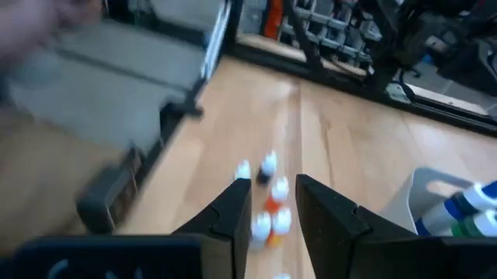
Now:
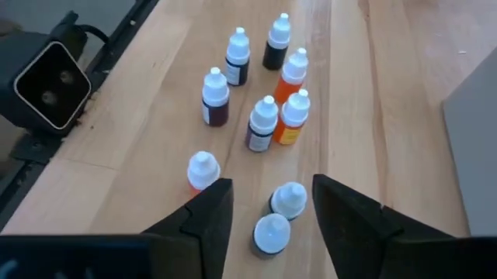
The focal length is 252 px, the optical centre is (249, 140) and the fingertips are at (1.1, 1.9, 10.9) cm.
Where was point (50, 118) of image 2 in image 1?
[114, 222]
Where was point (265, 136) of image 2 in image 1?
[261, 240]
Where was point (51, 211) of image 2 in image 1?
out of view
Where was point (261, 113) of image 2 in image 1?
[261, 226]
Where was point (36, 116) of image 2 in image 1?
[108, 222]
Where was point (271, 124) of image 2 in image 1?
[265, 232]
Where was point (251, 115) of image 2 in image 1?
[252, 224]
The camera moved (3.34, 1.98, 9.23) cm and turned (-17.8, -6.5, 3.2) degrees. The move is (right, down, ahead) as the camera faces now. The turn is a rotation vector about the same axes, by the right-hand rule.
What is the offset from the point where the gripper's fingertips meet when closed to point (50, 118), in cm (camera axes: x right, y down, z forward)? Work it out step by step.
Same point in image 1: (114, 222)
Lens distortion: small
Corrected for the turn = (114, 222) rotated by (17.8, 6.5, -3.2) degrees = (157, 145)
Disparity in x = 157 − 50 = 107 px
Pixels from centre = 157 − 249 = -92 px
Depth = (focal length × move right − pixels from centre × move ahead) / disparity = (252 × 3.34 − (-92) × 9.23) / 107 = (841.68 − (-849.16)) / 107 = 1690.84 / 107 = 15.8 cm
Right of the camera ≈ -12.7 cm
Down from the camera ≈ -1.4 cm
Offset = (right, down, depth) − fingertips = (-12.7, -1.4, 15.8) − (1.1, 1.9, 10.9) = (-13.8, -3.3, 4.9) cm
Would the fingertips close on that exact spot? no
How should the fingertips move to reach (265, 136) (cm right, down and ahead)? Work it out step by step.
Same point in image 1: (261, 240)
Lens distortion: small
Corrected for the turn = (261, 240) rotated by (17.8, 6.5, -3.2) degrees = (291, 156)
Disparity in x = 291 − 265 = 26 px
Pixels from centre = 291 − 249 = 42 px
Depth = (focal length × move right − pixels from centre × move ahead) / disparity = (252 × 3.34 − 42 × 9.23) / 26 = (841.68 − 387.66) / 26 = 454.02 / 26 = 17.5 cm
Right of the camera = (x − centre x) × depth / focal length = (265 − 249) × 17.5 / 252 = 1.1 cm
Down from the camera = (y − centre y) × depth / focal length = (136 − 140) × 17.5 / 252 = -0.3 cm
Offset = (right, down, depth) − fingertips = (1.1, -0.3, 17.5) − (1.1, 1.9, 10.9) = (0.0, -2.2, 6.6) cm
Would the fingertips close on that exact spot? no
